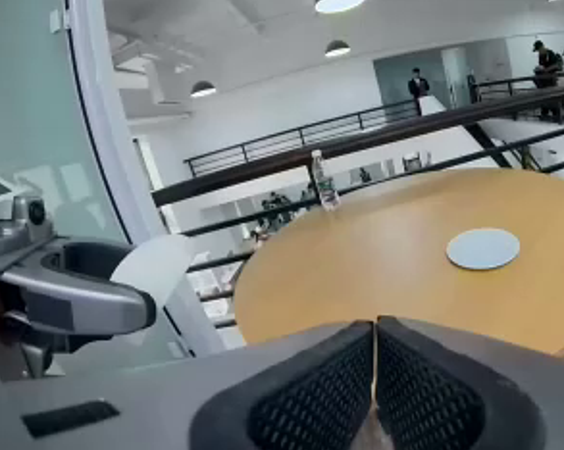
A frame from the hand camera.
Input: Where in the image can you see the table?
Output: 401,258
